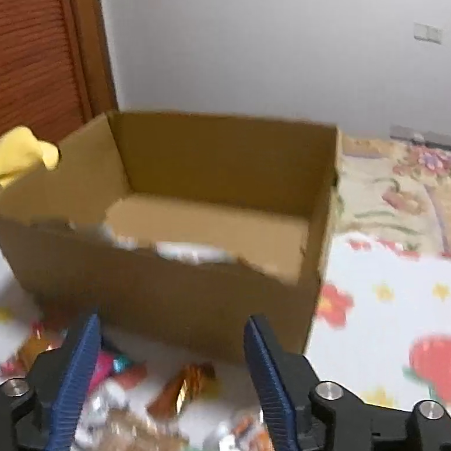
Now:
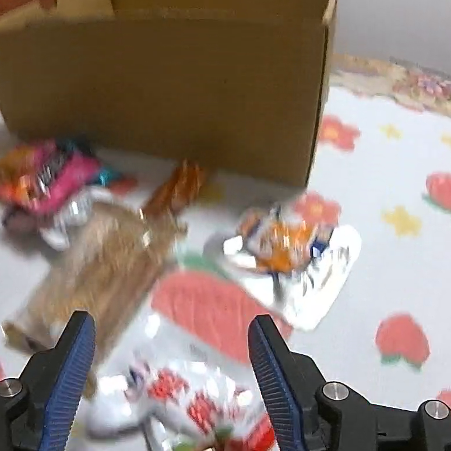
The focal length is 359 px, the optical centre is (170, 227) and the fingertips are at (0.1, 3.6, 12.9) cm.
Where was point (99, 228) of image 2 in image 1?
[118, 442]
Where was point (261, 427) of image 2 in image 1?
out of view
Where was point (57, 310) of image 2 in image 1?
out of view
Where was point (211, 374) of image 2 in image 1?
out of view
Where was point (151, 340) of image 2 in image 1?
out of view
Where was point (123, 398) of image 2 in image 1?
out of view
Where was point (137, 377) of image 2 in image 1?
out of view
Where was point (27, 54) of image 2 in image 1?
[35, 241]
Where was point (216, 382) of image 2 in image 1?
out of view
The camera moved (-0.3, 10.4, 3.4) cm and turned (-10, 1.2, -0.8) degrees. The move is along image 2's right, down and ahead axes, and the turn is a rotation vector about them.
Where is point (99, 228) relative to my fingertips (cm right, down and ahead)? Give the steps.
In image 1: (118, 442)
Lens distortion: too large to triangulate
Depth by eye ~ 18.9 cm
Right of the camera = (x - centre x) * depth / focal length = (99 - 170) * 18.9 / 359 = -3.7 cm
Down from the camera = (y - centre y) * depth / focal length = (228 - 227) * 18.9 / 359 = 0.1 cm
From the fingertips = (right, down, depth) - fingertips = (-3.7, 0.1, 18.9) - (0.1, 3.6, 12.9) = (-3.8, -3.5, 6.0) cm
Would the fingertips close on that exact spot? no
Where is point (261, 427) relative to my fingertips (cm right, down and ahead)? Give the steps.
In image 1: out of view, so can't triangulate
Depth by eye ~ 13.3 cm
Right of the camera ~ 3.9 cm
Down from the camera ~ 8.6 cm
From the fingertips = (right, down, depth) - fingertips = (3.9, 8.6, 13.3) - (0.1, 3.6, 12.9) = (3.8, 5.0, 0.4) cm
Would the fingertips close on that exact spot? no
